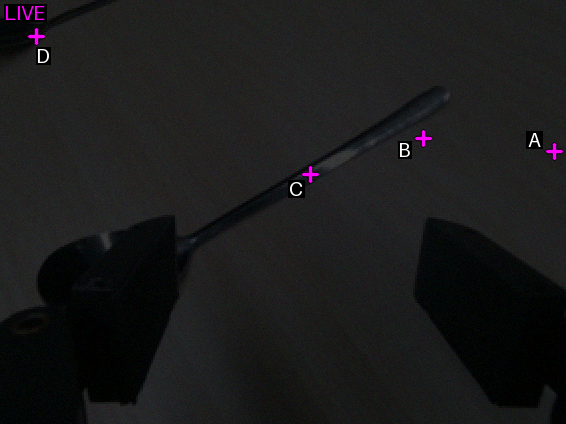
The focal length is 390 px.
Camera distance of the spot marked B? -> approximately 172 millimetres
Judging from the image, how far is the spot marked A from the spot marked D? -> approximately 270 millimetres
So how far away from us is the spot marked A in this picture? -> approximately 168 millimetres
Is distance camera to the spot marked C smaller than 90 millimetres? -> nope
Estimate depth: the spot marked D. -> approximately 211 millimetres
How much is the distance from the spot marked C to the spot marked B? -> approximately 53 millimetres
